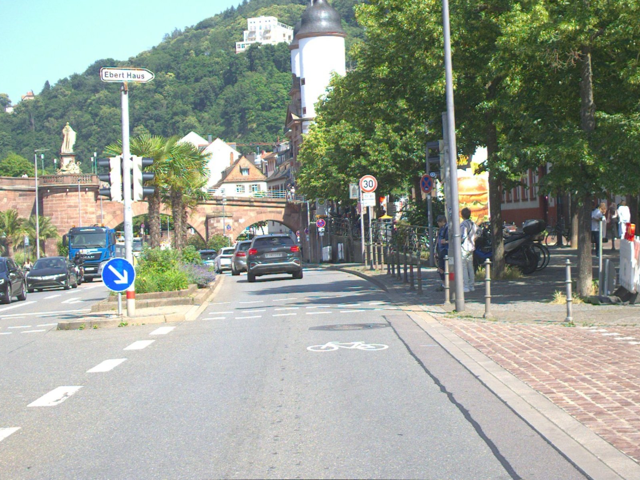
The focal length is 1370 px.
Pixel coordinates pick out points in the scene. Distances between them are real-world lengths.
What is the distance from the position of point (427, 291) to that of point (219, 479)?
2219 cm

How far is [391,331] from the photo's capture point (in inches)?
771

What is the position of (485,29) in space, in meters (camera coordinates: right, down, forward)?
(2.92, -3.69, 24.25)

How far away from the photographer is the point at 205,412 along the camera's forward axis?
11463 mm

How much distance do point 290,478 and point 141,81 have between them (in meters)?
19.2

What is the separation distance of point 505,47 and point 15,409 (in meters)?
15.3

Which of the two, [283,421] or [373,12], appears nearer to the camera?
[283,421]

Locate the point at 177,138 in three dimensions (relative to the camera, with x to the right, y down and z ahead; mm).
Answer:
(-3755, -2648, 35938)

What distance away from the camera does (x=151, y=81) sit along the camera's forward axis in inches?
1050

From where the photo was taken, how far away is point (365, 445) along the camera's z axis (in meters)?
9.39

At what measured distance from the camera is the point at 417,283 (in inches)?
1280

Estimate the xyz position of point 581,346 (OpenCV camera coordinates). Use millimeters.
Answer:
(3074, 1240, 16148)

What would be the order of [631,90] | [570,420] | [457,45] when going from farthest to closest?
[631,90] > [457,45] > [570,420]

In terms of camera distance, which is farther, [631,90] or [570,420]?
[631,90]

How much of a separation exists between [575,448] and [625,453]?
389 mm

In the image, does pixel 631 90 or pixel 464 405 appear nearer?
pixel 464 405

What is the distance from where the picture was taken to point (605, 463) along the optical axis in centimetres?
841

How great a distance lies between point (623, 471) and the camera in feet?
26.6

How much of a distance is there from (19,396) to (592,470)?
6574mm

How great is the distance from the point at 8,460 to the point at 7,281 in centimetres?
3303

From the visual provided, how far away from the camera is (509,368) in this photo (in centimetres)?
1406

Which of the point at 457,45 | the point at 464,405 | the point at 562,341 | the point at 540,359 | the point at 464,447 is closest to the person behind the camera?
the point at 464,447

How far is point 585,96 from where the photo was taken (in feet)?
79.8
